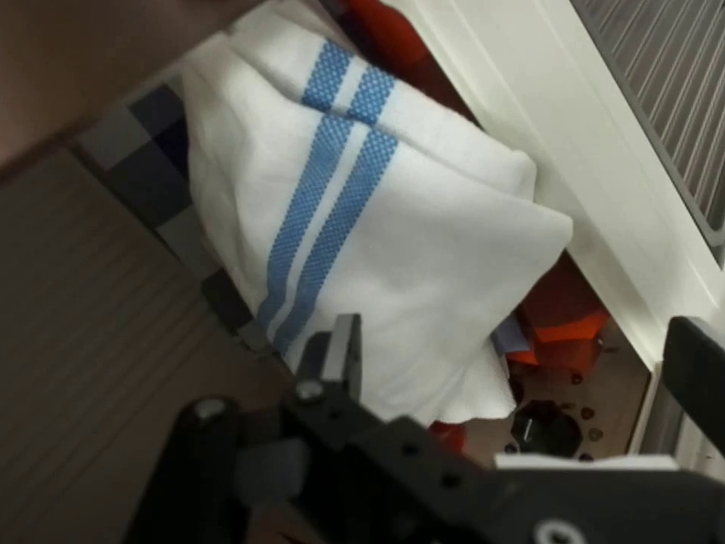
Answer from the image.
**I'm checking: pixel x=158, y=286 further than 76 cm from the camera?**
No

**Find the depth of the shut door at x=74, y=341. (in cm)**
35.7

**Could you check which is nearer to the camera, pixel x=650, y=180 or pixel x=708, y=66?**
pixel x=650, y=180

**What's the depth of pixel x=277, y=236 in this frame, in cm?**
20.5

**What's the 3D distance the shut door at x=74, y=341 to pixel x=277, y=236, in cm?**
21.9

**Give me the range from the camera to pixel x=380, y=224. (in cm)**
18.1

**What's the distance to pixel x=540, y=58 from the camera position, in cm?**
18.2

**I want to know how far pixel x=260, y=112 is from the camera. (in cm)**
17.6

